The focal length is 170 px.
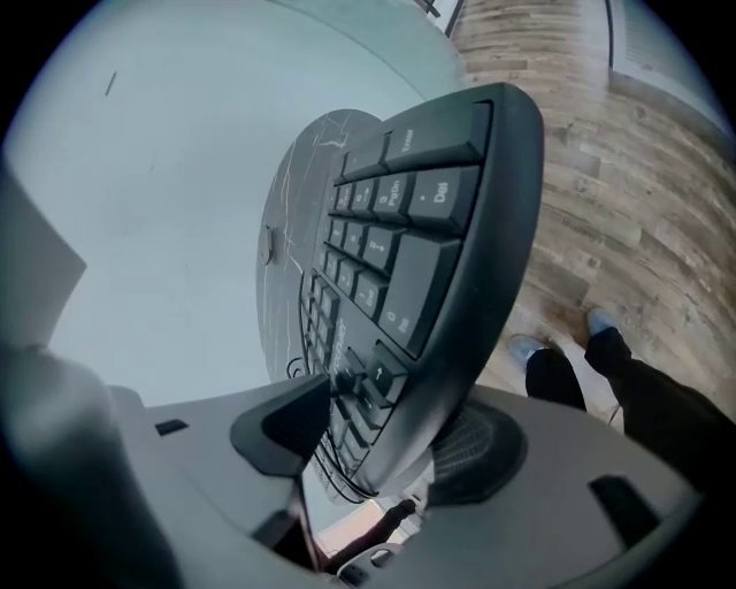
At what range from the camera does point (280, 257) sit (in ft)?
1.08

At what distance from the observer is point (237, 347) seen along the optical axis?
751 millimetres

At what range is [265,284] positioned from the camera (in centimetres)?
47.2

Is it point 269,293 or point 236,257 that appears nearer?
point 269,293

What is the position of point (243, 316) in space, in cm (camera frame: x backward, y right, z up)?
(-70.4, -60.9, -12.2)

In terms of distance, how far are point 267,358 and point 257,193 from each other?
1.953 feet

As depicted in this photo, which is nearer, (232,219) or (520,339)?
(232,219)

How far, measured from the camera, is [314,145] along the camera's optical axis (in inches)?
8.48

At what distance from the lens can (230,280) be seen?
60.2cm

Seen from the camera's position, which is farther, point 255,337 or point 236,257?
point 255,337

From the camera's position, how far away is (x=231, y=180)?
1.442ft

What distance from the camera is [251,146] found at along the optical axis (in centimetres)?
41.8

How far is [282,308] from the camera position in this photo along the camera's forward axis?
1.071 ft

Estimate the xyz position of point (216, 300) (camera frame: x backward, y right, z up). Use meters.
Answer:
(-0.596, -0.666, -0.042)

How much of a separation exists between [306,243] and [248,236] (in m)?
0.54

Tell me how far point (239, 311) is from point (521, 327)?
4.012ft

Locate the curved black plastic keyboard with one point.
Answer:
[426, 220]

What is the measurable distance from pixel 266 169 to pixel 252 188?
3.26 inches
